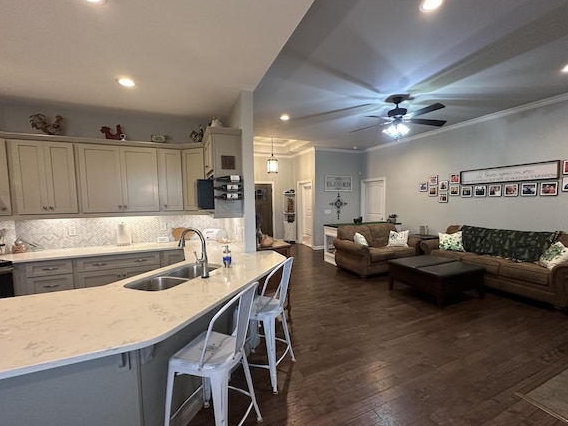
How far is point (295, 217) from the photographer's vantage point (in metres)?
8.78

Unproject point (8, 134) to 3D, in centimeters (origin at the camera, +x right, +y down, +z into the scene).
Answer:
(-328, -93, 321)

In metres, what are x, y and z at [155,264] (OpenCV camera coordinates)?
(-1.77, 0.72, 3.58)

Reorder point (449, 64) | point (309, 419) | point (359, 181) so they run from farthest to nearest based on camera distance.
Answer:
point (359, 181), point (449, 64), point (309, 419)

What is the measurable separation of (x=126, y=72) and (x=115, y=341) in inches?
101

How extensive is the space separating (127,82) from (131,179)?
1384 mm

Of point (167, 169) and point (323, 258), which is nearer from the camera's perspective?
point (167, 169)

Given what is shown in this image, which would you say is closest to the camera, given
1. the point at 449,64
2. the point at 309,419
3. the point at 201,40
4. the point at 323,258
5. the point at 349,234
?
the point at 309,419

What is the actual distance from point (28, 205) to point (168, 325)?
3356mm

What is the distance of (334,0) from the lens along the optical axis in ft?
6.39

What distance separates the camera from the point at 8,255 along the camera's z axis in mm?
3235

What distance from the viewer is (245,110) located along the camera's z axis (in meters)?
3.03

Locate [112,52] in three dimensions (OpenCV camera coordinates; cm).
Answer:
(-145, -136, 227)

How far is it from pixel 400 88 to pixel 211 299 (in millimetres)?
3655

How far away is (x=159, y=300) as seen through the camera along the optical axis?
5.29ft

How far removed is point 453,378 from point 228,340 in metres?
1.94

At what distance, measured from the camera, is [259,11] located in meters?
1.76

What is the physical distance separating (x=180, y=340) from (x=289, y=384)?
991 millimetres

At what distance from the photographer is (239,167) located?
10.4 feet

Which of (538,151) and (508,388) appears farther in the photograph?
(538,151)

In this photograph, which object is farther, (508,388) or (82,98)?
(82,98)

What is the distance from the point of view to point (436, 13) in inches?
81.8

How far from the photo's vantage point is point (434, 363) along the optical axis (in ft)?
7.43
